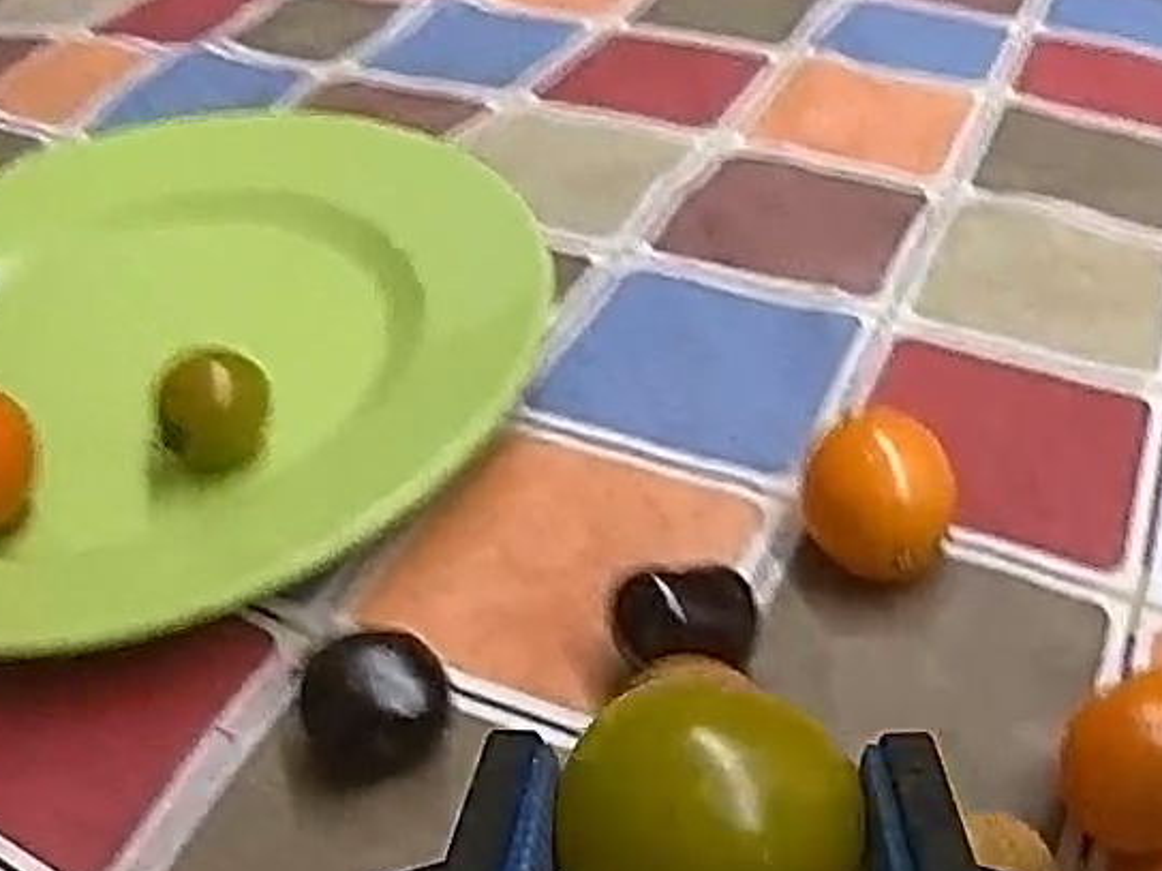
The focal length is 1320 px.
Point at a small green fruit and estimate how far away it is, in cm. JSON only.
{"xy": [215, 405], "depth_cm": 27.3}
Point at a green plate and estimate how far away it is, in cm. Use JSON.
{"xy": [294, 242], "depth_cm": 35.7}
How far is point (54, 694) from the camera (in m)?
0.240
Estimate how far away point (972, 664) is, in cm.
25.0
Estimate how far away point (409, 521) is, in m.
0.279
